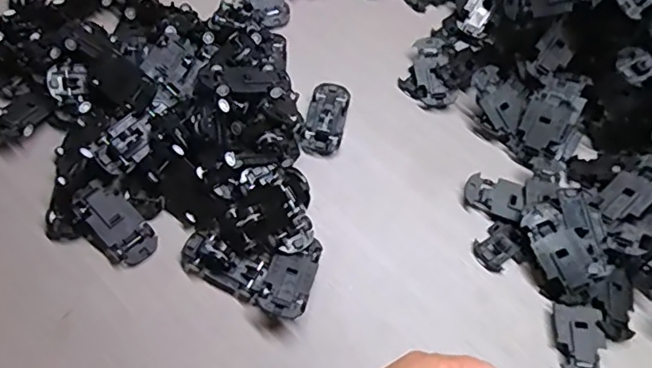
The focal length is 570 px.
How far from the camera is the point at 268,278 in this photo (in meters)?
0.364

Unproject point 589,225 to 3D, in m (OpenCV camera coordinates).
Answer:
(0.178, 0.028, 0.401)

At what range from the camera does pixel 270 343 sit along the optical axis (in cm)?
35.7

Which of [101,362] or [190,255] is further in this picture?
[190,255]

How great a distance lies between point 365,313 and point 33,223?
0.779ft

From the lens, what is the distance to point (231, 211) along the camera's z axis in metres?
0.380

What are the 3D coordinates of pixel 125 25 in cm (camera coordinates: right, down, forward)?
(-17.1, -13.5, 47.1)

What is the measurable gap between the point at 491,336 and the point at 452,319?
0.026 m

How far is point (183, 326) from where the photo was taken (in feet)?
1.164

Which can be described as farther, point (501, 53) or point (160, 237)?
point (501, 53)

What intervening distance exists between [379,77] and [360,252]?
0.512ft

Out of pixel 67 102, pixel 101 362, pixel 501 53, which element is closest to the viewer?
pixel 101 362

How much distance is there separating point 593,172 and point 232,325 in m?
0.288

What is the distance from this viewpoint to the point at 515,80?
473mm

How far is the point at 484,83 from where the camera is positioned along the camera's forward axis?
45.1cm

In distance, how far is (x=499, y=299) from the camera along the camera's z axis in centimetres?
38.7

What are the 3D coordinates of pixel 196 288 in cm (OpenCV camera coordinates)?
(-8.6, 6.9, 36.9)

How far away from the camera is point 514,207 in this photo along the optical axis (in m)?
0.415

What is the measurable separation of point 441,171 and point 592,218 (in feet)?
0.345

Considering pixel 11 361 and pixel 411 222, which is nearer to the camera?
pixel 11 361

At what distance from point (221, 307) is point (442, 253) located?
157 mm

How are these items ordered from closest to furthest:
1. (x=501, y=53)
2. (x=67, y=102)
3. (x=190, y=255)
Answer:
(x=190, y=255), (x=67, y=102), (x=501, y=53)

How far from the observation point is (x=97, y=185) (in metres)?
0.379
